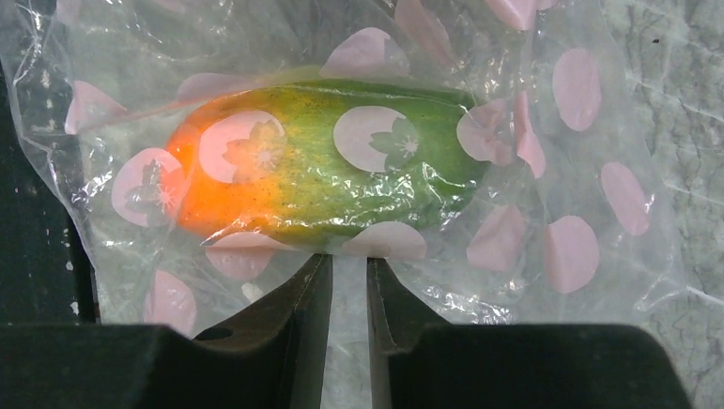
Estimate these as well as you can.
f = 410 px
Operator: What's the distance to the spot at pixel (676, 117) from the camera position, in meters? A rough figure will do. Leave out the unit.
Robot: 0.18
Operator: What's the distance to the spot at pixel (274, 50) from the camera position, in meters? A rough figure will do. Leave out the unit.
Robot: 0.17
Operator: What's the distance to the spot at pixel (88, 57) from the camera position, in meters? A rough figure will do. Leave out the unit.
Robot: 0.17
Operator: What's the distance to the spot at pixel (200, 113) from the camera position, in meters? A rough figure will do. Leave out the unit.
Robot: 0.16
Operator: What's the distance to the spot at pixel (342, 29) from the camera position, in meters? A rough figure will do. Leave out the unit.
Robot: 0.17
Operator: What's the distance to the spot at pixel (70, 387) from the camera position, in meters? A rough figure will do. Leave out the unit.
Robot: 0.03
